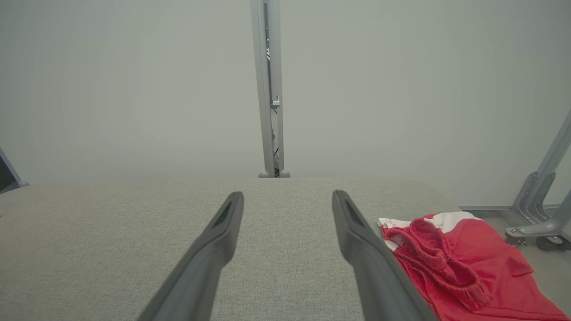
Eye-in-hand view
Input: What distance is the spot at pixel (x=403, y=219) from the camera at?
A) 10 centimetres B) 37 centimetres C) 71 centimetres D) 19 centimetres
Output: B
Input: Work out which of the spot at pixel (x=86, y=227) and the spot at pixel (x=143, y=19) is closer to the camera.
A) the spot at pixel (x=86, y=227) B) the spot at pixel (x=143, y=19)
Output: A
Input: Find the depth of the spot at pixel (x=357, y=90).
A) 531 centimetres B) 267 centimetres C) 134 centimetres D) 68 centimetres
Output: D
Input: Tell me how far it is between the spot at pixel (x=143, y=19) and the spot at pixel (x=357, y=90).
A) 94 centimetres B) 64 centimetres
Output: B
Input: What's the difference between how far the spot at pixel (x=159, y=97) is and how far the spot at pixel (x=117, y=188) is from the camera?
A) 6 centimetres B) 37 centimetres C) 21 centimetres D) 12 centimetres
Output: C
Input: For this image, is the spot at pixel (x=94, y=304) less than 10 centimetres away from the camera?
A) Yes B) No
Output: B
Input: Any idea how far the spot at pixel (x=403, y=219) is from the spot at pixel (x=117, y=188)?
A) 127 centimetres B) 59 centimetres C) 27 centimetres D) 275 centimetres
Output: B
